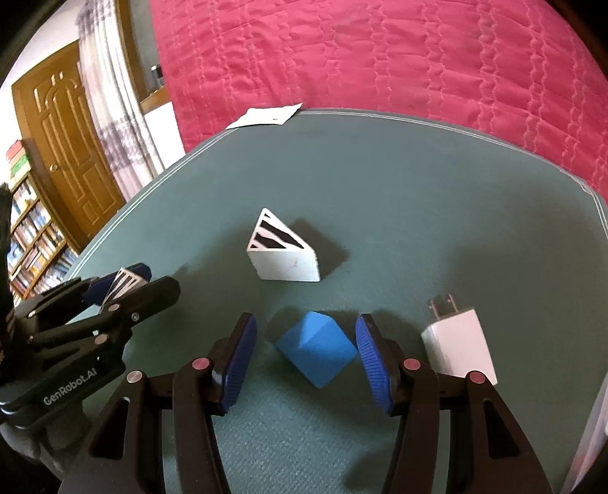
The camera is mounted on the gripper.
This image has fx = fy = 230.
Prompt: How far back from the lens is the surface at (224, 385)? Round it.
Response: 0.07 metres or so.

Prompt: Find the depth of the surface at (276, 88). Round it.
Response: The surface at (276, 88) sits about 0.44 metres away.

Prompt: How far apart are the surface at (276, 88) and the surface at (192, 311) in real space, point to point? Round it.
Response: Looks like 0.51 metres.

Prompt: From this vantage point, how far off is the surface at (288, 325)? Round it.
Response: Its depth is about 0.13 metres.

